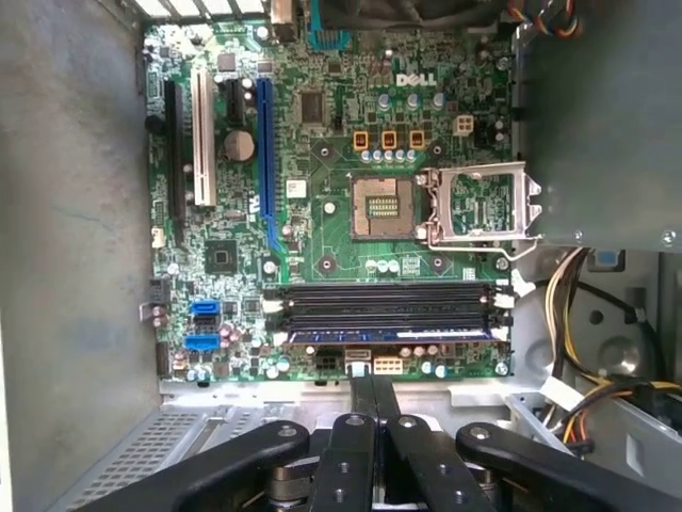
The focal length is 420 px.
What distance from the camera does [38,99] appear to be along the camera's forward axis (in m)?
0.192

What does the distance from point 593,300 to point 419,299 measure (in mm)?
127

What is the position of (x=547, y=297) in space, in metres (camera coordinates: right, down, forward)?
(0.140, 0.025, 0.284)

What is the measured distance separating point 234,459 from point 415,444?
4.3 cm

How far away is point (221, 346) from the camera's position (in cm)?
29.1

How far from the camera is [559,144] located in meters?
0.234

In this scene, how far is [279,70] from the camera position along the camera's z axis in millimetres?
280

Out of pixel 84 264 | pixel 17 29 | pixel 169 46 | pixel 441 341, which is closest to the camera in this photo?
pixel 17 29

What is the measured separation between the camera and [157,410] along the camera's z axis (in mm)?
295

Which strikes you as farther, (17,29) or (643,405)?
(643,405)

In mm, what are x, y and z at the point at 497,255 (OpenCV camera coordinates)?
(105, -3, 284)

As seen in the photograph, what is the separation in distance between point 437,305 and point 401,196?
3.02 inches

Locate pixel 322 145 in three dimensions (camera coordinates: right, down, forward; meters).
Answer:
(-0.013, -0.077, 0.283)

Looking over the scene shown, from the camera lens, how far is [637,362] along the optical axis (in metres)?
0.297

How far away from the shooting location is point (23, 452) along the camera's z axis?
0.179 meters

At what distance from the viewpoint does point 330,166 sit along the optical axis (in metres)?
0.283

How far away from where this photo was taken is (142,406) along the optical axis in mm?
278

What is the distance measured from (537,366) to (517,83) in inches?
7.77

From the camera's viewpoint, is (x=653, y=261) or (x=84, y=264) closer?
(x=84, y=264)

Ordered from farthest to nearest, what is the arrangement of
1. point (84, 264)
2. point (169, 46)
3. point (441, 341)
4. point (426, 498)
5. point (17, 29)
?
point (169, 46)
point (441, 341)
point (84, 264)
point (17, 29)
point (426, 498)

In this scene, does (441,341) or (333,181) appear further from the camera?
(333,181)

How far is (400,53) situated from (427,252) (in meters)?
0.133

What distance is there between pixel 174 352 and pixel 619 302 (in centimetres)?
31.3
